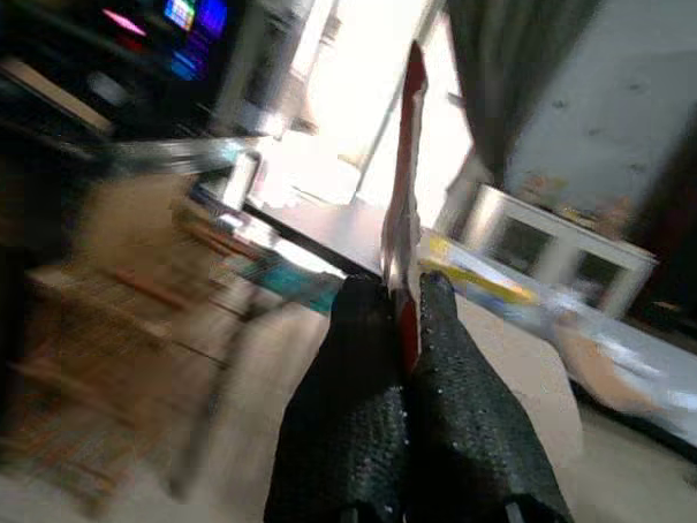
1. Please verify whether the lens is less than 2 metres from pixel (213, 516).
yes
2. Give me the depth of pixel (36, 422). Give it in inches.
36.3
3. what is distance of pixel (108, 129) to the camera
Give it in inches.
36.0
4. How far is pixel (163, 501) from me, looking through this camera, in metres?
0.945
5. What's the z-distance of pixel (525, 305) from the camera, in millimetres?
778
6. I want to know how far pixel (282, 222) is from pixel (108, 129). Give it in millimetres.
427
